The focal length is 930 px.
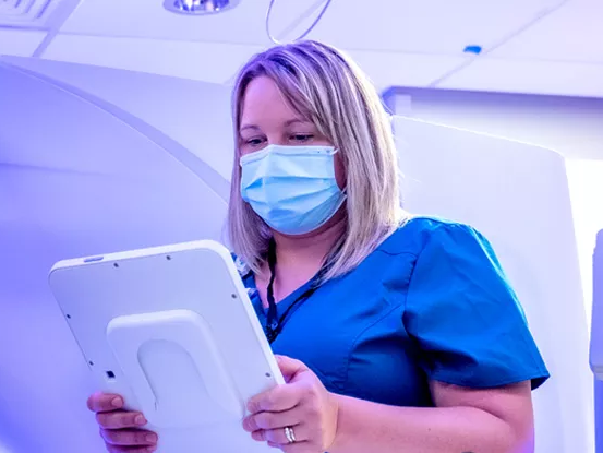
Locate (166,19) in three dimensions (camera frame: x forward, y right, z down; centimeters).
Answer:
(324, -47, -72)

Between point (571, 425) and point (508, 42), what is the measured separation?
1764 mm

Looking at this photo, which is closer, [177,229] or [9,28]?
[177,229]

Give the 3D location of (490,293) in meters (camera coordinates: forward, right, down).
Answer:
(1.31, 0.27, 0.09)

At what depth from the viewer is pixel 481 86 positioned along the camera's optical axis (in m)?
4.16

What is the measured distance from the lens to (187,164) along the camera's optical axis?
1888mm

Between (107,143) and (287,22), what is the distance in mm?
1620

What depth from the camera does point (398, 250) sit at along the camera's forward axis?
1.36 metres

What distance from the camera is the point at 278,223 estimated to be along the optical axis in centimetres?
147

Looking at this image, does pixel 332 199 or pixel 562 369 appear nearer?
pixel 332 199

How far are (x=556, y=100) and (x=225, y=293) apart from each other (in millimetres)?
3609

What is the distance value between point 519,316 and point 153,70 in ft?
8.93

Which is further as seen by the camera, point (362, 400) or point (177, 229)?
point (177, 229)

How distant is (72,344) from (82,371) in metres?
0.06

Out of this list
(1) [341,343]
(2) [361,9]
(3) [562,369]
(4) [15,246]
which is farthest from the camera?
(2) [361,9]

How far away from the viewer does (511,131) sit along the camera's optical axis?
4.26m

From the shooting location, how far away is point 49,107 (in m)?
1.80

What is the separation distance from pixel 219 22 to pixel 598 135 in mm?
2053

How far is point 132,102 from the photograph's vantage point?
1870 mm

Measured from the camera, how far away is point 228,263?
1.05 meters

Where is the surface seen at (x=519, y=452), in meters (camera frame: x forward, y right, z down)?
(1.25, 0.29, 0.30)

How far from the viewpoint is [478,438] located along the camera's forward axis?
1203 mm

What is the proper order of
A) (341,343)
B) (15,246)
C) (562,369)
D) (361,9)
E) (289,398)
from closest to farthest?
(289,398) → (341,343) → (15,246) → (562,369) → (361,9)
